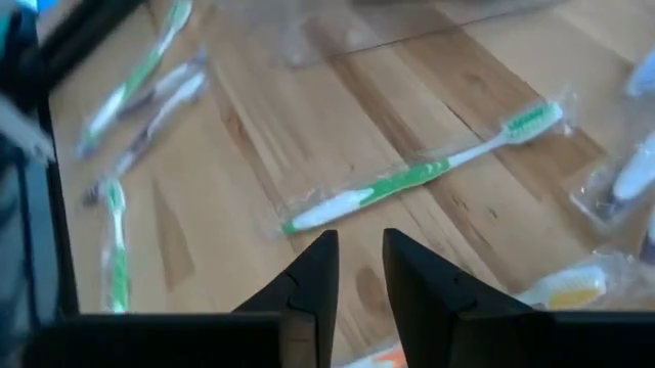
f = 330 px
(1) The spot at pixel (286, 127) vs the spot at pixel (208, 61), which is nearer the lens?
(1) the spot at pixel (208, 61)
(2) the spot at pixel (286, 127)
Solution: 2
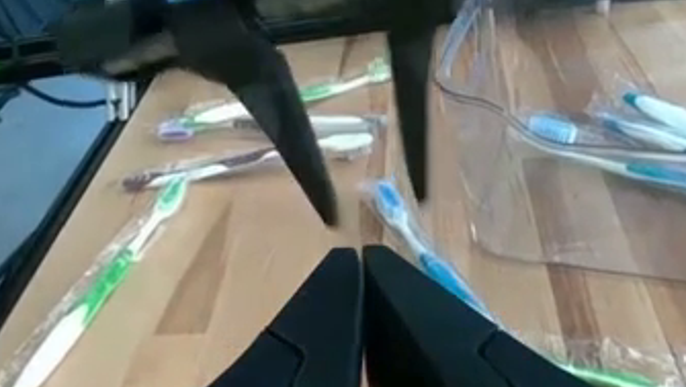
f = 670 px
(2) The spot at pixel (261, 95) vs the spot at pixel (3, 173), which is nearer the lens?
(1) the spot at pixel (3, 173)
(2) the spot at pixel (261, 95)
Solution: 2
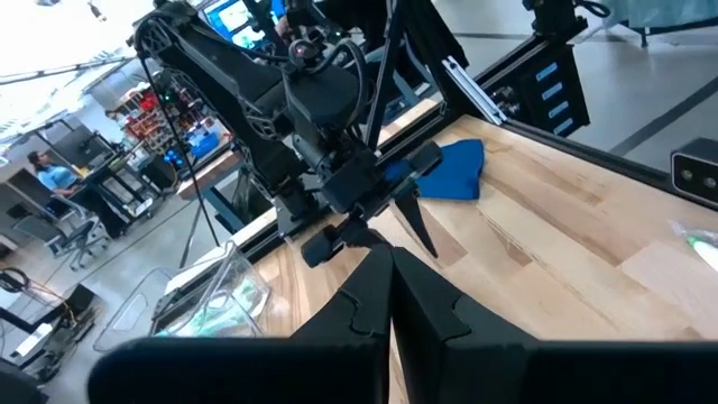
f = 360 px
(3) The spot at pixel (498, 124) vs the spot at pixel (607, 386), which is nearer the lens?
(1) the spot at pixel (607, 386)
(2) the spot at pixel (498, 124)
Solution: 1
